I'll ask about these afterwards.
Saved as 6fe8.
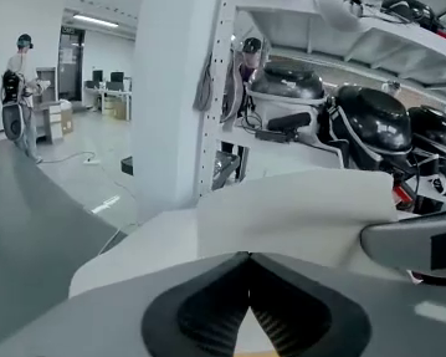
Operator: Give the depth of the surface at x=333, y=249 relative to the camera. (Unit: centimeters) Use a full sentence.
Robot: From the viewpoint of this photo, the surface at x=333, y=249 is 12.4 cm away.
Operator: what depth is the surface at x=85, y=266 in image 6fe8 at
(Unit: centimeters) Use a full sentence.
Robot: In camera coordinates, the surface at x=85, y=266 in image 6fe8 has a depth of 43.4 cm.
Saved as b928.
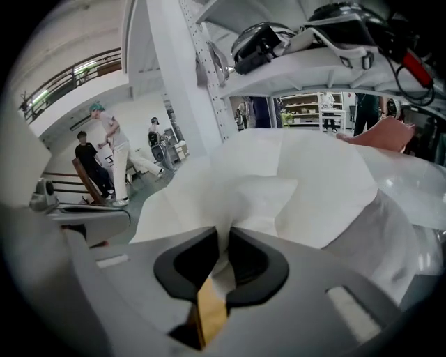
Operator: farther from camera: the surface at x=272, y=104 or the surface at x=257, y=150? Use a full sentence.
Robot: Comparing the surface at x=257, y=150 and the surface at x=272, y=104, the more distant object is the surface at x=272, y=104.
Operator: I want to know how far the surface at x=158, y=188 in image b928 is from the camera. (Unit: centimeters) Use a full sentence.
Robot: Seen from the camera, the surface at x=158, y=188 in image b928 lies at a depth of 151.6 cm.
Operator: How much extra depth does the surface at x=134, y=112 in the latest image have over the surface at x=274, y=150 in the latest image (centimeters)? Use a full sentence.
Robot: Seen from the camera, the surface at x=134, y=112 in the latest image lies further off than the surface at x=274, y=150 in the latest image by about 213.0 cm.
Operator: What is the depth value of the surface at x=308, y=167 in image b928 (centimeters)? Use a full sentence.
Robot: Judging by eye, the surface at x=308, y=167 in image b928 is 19.4 cm from the camera.
